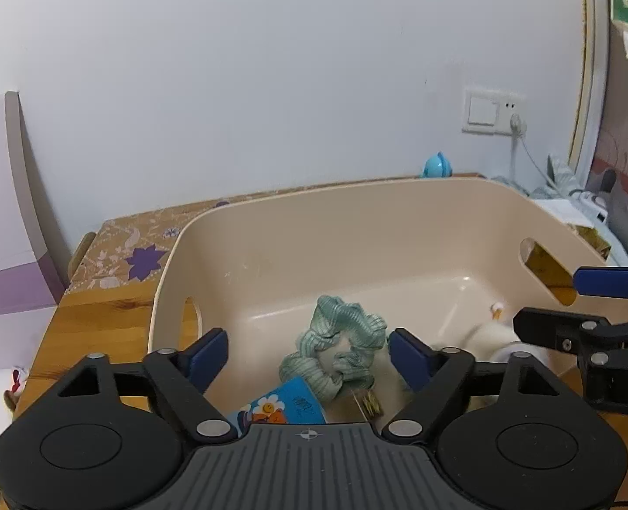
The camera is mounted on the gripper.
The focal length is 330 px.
the surface at (493, 165) depth estimate (centimeters): 61.2
the surface at (476, 45) z-depth (centimeters): 45.4
depth of the surface at (520, 228) (centimeters): 26.3
